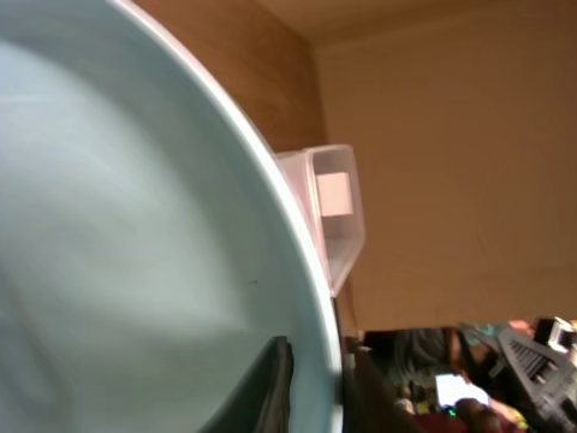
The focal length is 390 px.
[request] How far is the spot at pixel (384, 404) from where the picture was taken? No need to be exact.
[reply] roughly 0.06m
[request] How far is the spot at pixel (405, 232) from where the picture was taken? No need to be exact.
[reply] roughly 0.95m
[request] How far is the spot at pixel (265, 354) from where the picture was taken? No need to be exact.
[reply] roughly 0.08m
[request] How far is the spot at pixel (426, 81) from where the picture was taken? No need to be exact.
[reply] roughly 0.88m
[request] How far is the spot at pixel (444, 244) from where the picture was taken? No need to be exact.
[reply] roughly 0.92m
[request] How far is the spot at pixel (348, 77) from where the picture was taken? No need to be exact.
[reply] roughly 0.95m
